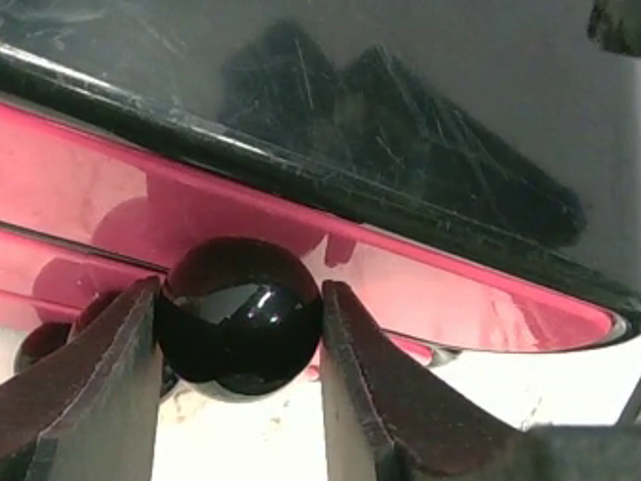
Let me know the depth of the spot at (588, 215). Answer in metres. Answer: roughly 0.150 m
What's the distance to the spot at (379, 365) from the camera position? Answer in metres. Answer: roughly 0.099 m
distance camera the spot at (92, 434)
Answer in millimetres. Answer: roughly 88 mm
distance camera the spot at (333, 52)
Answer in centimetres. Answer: roughly 12.2 cm
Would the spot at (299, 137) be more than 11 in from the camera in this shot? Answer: nope
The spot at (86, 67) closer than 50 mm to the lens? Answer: nope
